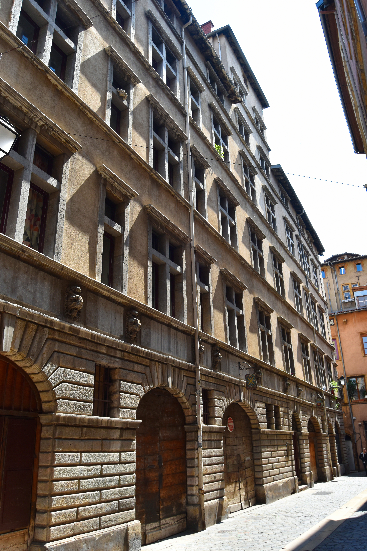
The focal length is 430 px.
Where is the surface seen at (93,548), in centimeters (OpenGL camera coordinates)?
(-161, -488, -770)

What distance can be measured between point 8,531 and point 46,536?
2.00ft

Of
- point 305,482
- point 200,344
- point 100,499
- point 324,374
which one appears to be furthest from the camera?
point 324,374

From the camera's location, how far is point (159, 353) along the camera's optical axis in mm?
10984

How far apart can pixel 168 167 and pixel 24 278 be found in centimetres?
779

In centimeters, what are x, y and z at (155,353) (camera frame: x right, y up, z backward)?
(-69, -194, -1074)

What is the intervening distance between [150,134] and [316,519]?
12.4 metres

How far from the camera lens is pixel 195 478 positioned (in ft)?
38.9

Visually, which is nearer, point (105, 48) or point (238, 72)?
point (105, 48)

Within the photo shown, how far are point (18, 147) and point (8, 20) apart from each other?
263 cm

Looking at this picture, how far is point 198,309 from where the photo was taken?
44.9ft

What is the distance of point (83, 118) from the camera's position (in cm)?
1012

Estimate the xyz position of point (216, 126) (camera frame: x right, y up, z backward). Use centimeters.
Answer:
(156, 700, -2028)

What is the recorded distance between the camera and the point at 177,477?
11656 millimetres

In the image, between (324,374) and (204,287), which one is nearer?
(204,287)

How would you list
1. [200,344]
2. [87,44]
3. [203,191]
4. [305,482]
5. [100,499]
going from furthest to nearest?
[305,482] → [203,191] → [200,344] → [87,44] → [100,499]

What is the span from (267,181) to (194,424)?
18.2 meters

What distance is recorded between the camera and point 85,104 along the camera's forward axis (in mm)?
10023

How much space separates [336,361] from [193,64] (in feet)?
111

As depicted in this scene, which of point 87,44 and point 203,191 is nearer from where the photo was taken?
point 87,44

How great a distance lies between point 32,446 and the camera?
7676mm

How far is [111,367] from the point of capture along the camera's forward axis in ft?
31.0

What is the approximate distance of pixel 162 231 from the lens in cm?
1274
